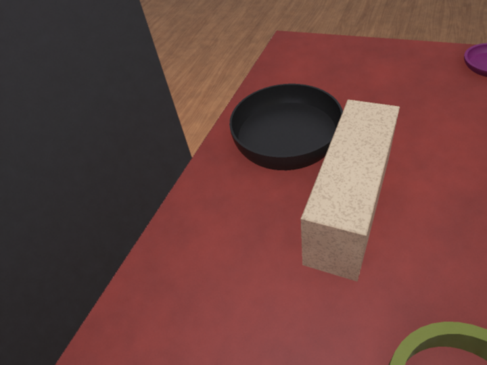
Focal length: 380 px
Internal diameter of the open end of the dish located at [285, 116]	0.11 m
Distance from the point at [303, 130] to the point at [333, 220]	0.18 m
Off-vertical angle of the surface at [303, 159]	4 degrees
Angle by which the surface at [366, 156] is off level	0 degrees
